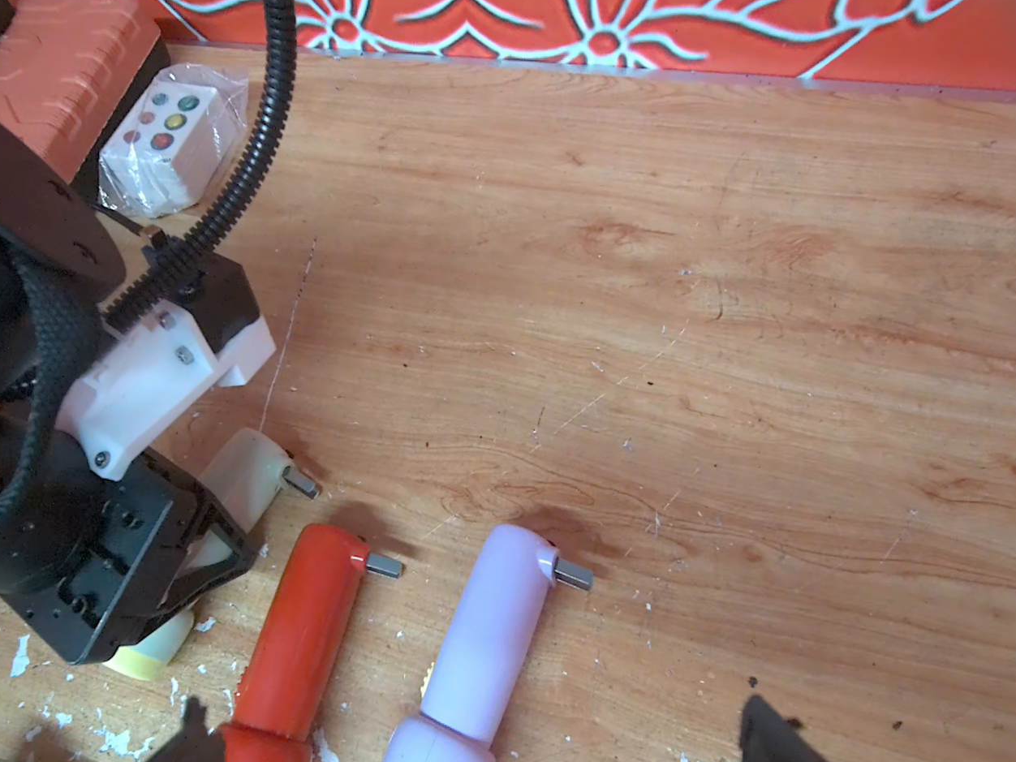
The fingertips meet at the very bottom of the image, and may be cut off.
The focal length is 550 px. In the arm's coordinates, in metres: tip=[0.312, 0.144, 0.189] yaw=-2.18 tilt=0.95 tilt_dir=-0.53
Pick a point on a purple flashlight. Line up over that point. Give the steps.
Purple flashlight: at (485, 637)
Spot straight below the gripper: (522, 746)
Gap right in the image ≈ -0.014 m
Gap up in the image ≈ 0.040 m
Image right, in the arm's axes = (cos(yaw), sin(yaw)) = (cos(-2.18), sin(-2.18)) = (-0.572, -0.820)
Image up, in the arm's axes = (-sin(yaw), cos(yaw)) = (0.820, -0.572)
Move = gap right × image right + gap up × image up = -0.014 × (-0.572, -0.820) + 0.040 × (0.820, -0.572) = (0.041, -0.011) m
Goal = tip + move = (0.312, 0.144) + (0.041, -0.011) = (0.353, 0.133) m
Length of the move = √(0.041² + (-0.011)²) = 0.042 m
Lined up to begin with (within 0.02 m)? 0.042 ≥ 0.02, so no
